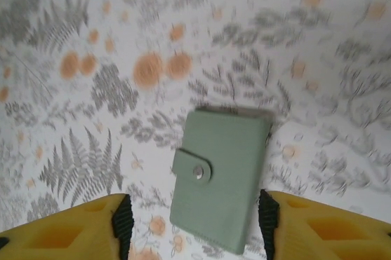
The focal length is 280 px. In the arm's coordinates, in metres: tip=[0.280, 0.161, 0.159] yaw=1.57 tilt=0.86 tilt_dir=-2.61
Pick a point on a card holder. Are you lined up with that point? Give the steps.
Card holder: pixel (222, 174)
Where the gripper would land, going straight down: (289, 188)
Gap right in the image ≈ -0.048 m
Gap up in the image ≈ 0.011 m
Image right, in the arm's axes = (cos(yaw), sin(yaw)) = (cos(1.57), sin(1.57)) = (0.001, 1.000)
Image up, in the arm's axes = (-sin(yaw), cos(yaw)) = (-1.000, 0.001)
Move = gap right · image right + gap up · image up = -0.048 · (0.001, 1.000) + 0.011 · (-1.000, 0.001) = (-0.011, -0.048) m
New position = tip + move = (0.280, 0.161) + (-0.011, -0.048) = (0.269, 0.113) m
Length of the move = √((-0.011)² + (-0.048)²) = 0.049 m
Lined up (within 0.02 m)? 0.049 ≥ 0.02, so no
